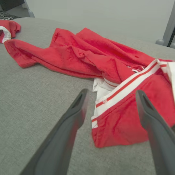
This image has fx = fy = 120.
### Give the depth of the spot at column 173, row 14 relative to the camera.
Approx. 16.3 inches

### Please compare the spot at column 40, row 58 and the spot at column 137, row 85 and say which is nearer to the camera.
The spot at column 137, row 85

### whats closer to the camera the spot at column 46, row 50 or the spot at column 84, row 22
The spot at column 46, row 50

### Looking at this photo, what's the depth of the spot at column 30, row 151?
Approx. 6.4 inches

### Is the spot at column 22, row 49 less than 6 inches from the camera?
Nope

